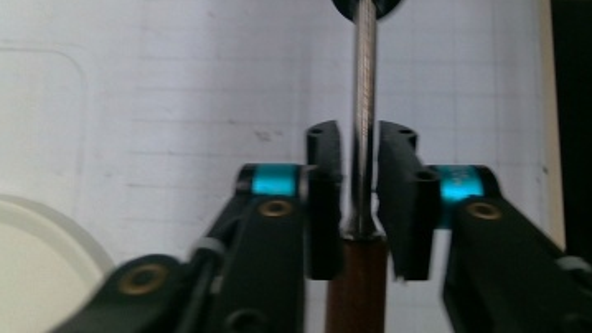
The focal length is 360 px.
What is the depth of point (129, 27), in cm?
22.1
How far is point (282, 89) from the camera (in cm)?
21.2
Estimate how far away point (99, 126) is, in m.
0.21
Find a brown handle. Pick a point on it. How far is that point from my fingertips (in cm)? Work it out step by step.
Where the fingertips would meet: pixel (353, 158), depth ≈ 11.4 cm
Brown handle: pixel (355, 307), depth ≈ 9.1 cm
Forward = object depth - fingertip depth = 9.1 - 11.4 = -2.3 cm
Right of the fingertips ≈ -0.1 cm
Down from the fingertips ≈ 3.7 cm
Distance = sqrt(forward^2 + right^2 + down^2) = sqrt((-2.3)^2 + (-0.1)^2 + 3.7^2) = 4.4 cm
